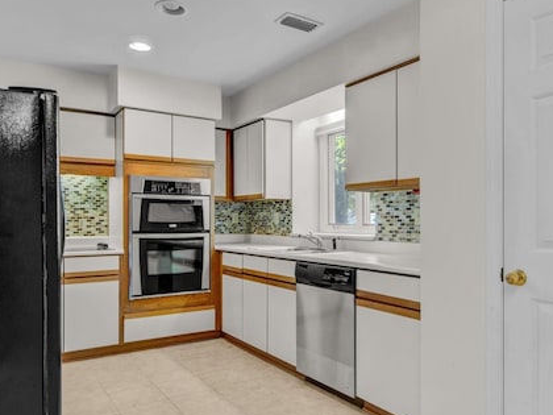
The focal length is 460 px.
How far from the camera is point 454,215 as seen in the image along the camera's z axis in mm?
2017

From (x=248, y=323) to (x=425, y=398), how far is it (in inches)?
82.1

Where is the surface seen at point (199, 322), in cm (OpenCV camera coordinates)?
(-74, 111, 442)

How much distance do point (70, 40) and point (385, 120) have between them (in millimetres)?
2373

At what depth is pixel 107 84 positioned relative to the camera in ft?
14.2

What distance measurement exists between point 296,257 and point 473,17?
193 cm

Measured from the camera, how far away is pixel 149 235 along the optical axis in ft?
13.8

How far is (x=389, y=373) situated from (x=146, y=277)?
8.09 feet

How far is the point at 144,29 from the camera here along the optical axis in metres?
3.27

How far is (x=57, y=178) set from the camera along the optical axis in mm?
2306

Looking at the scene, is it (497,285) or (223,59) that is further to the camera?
(223,59)

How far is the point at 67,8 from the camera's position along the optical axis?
9.73 feet

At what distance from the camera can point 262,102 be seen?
4.39m

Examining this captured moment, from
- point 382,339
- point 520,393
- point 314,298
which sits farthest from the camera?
point 314,298

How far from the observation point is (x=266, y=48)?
3603 mm

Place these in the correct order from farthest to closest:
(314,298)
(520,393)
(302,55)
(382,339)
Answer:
(302,55) > (314,298) > (382,339) > (520,393)

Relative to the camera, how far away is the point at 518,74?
1761mm

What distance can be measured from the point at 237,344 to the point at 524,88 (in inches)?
129

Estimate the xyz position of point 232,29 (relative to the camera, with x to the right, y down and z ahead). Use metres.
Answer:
(-0.31, -1.24, 3.26)

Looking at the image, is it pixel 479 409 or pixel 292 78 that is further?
pixel 292 78

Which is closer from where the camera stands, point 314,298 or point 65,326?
point 314,298

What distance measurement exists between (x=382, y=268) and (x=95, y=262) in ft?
8.45

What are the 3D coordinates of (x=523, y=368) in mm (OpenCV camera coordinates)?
(960, 624, 1723)
